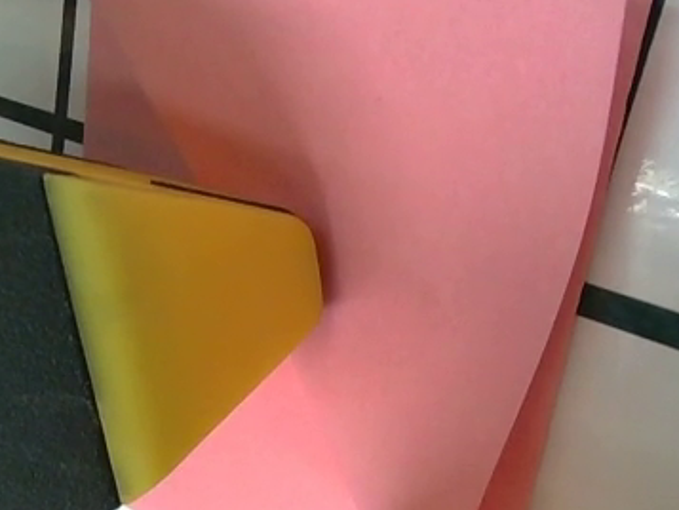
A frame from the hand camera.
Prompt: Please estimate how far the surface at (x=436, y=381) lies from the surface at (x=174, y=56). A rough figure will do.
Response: 3 in

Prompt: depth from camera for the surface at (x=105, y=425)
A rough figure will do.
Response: 3 in

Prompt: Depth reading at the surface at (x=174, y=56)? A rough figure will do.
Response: 5 in

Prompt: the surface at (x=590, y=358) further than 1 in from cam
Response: yes

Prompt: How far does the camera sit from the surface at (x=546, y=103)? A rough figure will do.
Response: 4 in

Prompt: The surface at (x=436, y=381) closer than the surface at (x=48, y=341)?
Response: no

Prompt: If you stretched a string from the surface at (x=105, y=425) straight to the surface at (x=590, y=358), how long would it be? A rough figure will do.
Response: 2 in

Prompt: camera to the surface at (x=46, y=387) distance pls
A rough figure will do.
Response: 3 in

